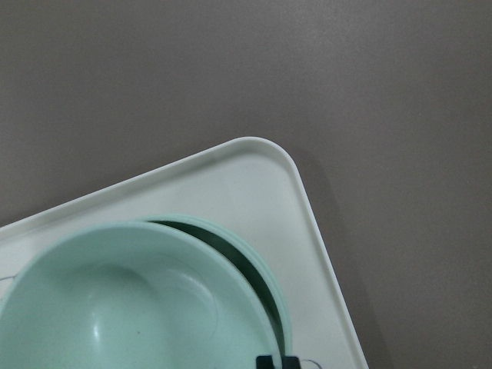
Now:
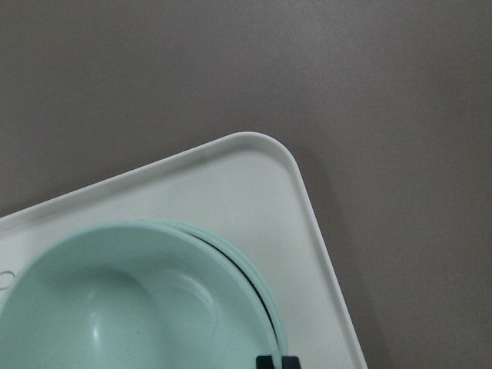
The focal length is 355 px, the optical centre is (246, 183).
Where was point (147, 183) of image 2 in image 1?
[155, 186]
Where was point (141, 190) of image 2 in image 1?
[149, 193]
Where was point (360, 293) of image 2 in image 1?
[358, 288]
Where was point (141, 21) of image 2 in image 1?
[146, 31]
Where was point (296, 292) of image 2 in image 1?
[297, 287]
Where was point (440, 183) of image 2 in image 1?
[433, 183]
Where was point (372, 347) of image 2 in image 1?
[370, 338]
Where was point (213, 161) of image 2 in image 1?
[217, 165]
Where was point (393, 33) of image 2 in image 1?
[389, 39]
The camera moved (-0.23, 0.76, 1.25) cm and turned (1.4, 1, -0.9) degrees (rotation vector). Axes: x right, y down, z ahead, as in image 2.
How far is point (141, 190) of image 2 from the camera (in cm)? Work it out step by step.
Match in image 1: (149, 193)
Lens distortion: small
Corrected for the turn = (149, 193) rotated by (-1.4, -1, 0.9) degrees = (142, 200)
Shift in y = 200 - 190 = 10 px
Pixels from centre = 200 - 183 = 17 px
Depth = (focal length * move down - pixels from centre * move ahead) / shift = (355 * 0.76 - 17 * 1.25) / 10 = (269.8 - 21.25) / 10 = 248.55 / 10 = 24.9 cm
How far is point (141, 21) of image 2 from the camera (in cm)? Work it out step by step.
Match in image 1: (146, 31)
Lens distortion: small
Corrected for the turn = (146, 31) rotated by (-1.4, -1, 0.9) degrees = (143, 39)
Shift in y = 39 - 21 = 18 px
Pixels from centre = 39 - 183 = -144 px
Depth = (focal length * move down - pixels from centre * move ahead) / shift = (355 * 0.76 - (-144) * 1.25) / 18 = (269.8 - (-180)) / 18 = 449.8 / 18 = 25.0 cm
